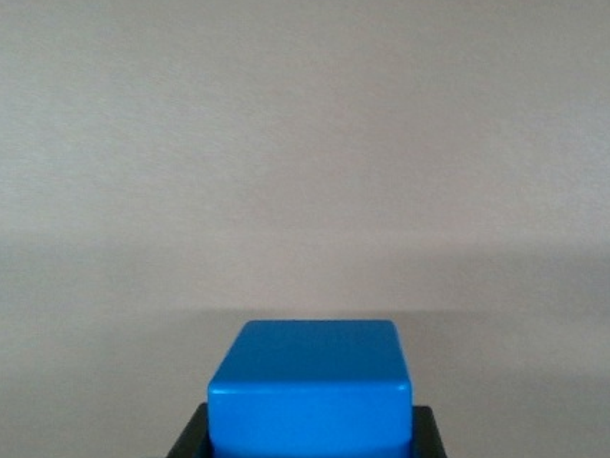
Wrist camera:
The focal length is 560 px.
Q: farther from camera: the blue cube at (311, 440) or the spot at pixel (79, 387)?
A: the spot at pixel (79, 387)
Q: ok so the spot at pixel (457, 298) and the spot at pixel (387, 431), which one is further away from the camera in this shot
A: the spot at pixel (457, 298)
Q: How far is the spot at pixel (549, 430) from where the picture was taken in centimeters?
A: roughly 23.2 centimeters
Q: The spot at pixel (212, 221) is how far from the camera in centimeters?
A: roughly 24.0 centimeters
